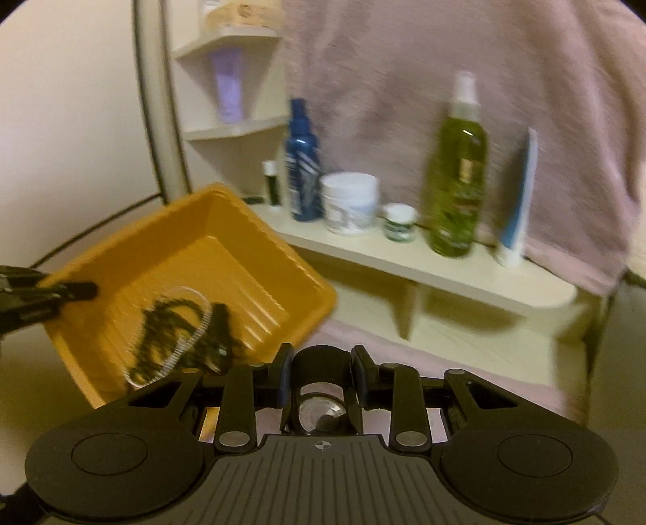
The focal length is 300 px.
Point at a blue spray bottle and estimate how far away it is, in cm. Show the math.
Location: (301, 146)
Opposite edges: (286, 161), (318, 158)
Apparent size = sqrt((318 - 286)^2 + (161 - 158)^2) = 32 px
Actual size: about 3.8 cm
Distance = focal length * actual size / apparent size = 300 * 3.8 / 32 = 35.6 cm
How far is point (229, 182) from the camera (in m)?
0.476
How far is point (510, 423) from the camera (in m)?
0.055
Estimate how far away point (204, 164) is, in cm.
42.6
